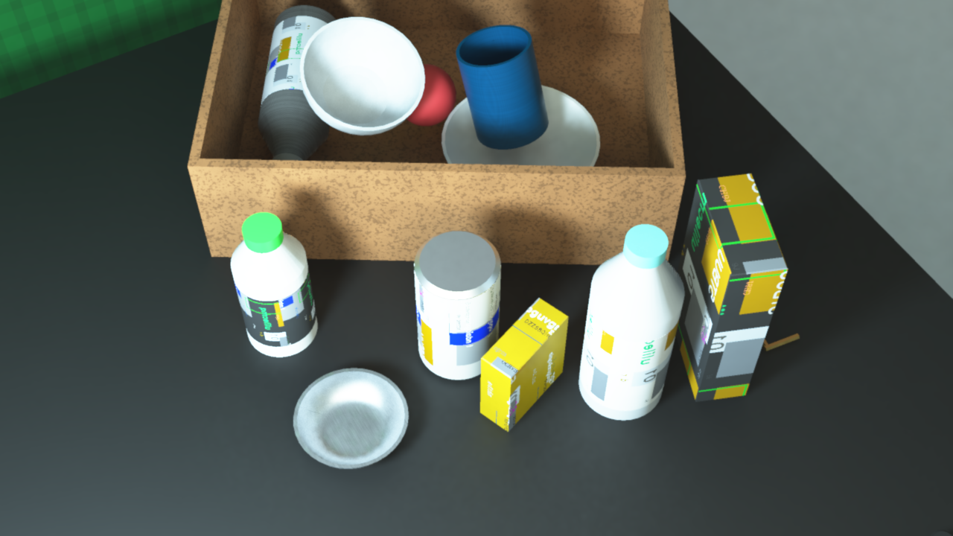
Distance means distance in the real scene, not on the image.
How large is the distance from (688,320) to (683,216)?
0.154m

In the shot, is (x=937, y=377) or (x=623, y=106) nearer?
(x=937, y=377)

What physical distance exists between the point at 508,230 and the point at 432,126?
17.8cm

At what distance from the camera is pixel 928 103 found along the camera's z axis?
2146mm

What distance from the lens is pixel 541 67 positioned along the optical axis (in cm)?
125.8

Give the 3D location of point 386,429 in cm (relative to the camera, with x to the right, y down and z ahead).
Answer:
(-7.1, 12.9, 101.0)

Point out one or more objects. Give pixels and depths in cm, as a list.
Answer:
- bottle (274, 287): 98.1 cm
- box (523, 364): 95.7 cm

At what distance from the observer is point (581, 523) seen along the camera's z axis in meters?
0.968

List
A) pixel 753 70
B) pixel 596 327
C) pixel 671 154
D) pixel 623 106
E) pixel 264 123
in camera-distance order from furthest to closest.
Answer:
pixel 753 70 > pixel 623 106 > pixel 264 123 > pixel 671 154 > pixel 596 327

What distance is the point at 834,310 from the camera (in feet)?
3.570

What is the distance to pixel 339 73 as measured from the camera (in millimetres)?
1152

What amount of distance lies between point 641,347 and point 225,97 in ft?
1.450

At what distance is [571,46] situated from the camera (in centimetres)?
127.6

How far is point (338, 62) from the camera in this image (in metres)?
1.151

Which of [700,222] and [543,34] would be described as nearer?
[700,222]

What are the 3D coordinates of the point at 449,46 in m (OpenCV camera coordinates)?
(-0.027, -0.222, 1.275)

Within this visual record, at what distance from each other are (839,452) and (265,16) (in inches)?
27.39

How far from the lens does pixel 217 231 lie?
42.93 inches
